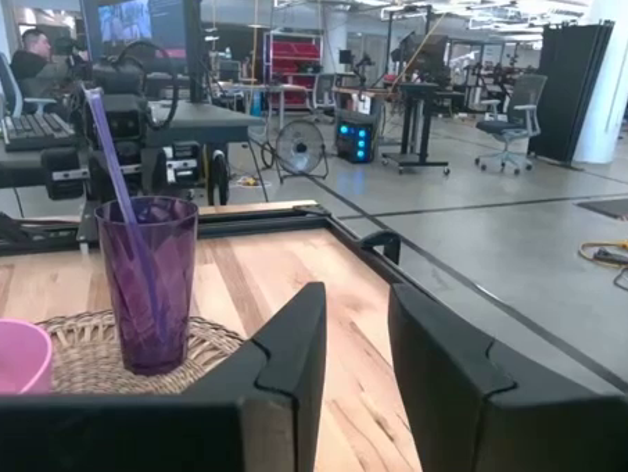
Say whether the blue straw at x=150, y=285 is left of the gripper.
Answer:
Yes
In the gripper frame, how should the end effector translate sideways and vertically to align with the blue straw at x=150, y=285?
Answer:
15.3 cm left and 12.7 cm down
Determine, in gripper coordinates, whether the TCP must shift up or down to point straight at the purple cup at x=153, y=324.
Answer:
Down
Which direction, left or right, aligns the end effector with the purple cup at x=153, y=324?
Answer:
Left
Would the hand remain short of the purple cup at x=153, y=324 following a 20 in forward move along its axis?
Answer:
No
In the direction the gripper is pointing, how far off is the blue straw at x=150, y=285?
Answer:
24.6 cm
